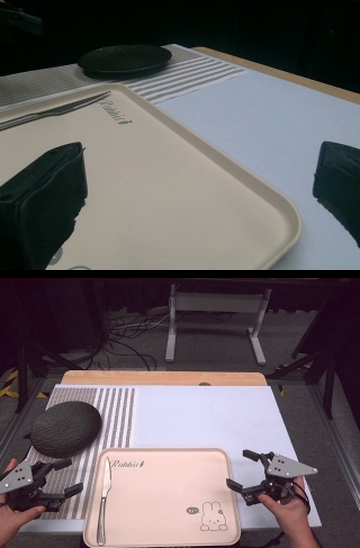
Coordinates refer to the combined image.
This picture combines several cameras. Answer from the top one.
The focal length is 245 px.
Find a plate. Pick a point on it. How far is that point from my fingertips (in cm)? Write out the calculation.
Where the fingertips would meet: pixel (196, 153), depth ≈ 11.2 cm
Plate: pixel (125, 60), depth ≈ 54.3 cm
Forward = object depth − fingertip depth = 54.3 − 11.2 = 43.1 cm
Right of the fingertips ≈ -12.3 cm
Down from the fingertips ≈ -17.6 cm
Straight-line distance = √(forward² + right² + down²) = √(43.1² + (-12.3)² + (-17.6)²) = 48.2 cm
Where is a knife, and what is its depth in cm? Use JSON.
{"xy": [24, 121], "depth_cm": 34.9}
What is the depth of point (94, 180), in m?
0.25
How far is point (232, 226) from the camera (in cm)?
19.8
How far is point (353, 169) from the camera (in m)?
0.07
